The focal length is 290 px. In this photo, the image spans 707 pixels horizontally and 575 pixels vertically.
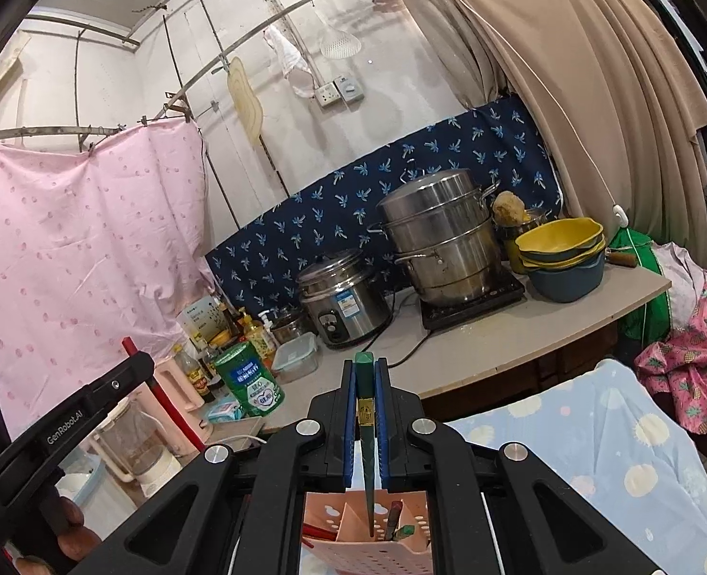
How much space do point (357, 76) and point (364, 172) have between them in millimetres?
454

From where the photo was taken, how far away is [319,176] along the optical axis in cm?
113.8

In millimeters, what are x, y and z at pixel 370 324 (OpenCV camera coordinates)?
(51, 112, 885)

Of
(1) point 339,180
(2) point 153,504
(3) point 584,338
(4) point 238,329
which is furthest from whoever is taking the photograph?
(4) point 238,329

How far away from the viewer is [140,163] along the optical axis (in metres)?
0.875

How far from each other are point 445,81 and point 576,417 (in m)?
1.196

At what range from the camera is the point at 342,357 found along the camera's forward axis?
0.864 m

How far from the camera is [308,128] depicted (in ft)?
3.552

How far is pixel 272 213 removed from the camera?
1.104m

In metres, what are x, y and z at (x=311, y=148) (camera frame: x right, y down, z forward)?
(-0.177, -0.566, 1.108)

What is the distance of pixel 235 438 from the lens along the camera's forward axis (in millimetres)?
606

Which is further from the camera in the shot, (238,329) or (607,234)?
(238,329)

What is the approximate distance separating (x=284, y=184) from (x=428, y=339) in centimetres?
86.2

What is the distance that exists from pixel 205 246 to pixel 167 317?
0.404 metres

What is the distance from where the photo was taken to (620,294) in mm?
461

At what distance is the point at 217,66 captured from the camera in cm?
90.5

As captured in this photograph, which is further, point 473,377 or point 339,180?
point 339,180

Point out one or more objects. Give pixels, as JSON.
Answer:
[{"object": "green chopstick", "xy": [366, 452]}, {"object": "light blue spotted cloth", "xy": [603, 457]}]
